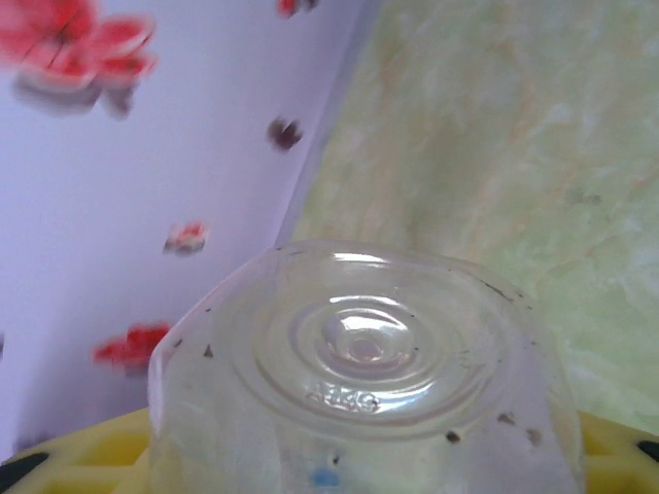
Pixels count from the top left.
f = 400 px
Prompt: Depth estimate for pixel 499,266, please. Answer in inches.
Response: 10.6 in.

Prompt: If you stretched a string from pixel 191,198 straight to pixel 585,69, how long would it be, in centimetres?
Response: 32.9 cm.

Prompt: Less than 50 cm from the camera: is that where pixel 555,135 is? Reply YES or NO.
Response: YES.

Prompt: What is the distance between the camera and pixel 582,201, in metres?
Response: 0.232 m.

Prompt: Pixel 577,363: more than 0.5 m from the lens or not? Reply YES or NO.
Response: NO.

